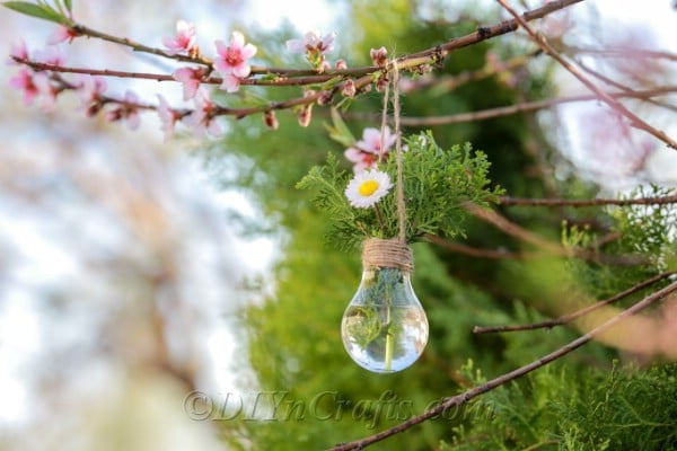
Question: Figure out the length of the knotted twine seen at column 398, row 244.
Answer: approximately 142 millimetres

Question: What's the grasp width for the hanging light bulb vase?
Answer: approximately 54 millimetres

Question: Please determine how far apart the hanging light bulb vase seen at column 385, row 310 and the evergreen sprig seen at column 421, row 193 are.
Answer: approximately 95 millimetres

